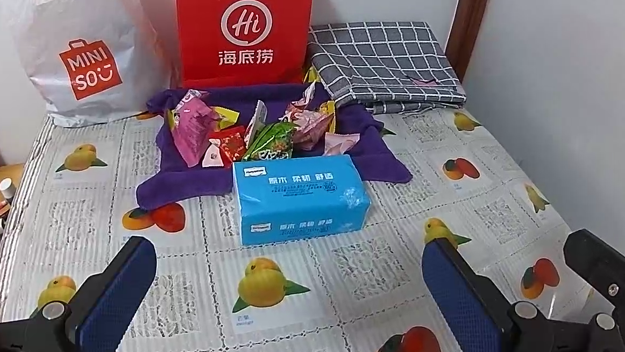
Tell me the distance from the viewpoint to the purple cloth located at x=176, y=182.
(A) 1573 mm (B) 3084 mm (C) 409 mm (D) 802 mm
C
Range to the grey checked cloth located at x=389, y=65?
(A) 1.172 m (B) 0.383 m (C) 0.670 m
C
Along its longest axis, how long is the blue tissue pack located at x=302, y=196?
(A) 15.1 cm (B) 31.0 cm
A
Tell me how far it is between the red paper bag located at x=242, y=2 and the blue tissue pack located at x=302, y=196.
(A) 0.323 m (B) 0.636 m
A
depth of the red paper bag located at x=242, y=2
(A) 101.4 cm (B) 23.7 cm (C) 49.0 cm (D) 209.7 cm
C
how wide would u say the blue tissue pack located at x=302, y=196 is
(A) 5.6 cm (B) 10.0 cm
B
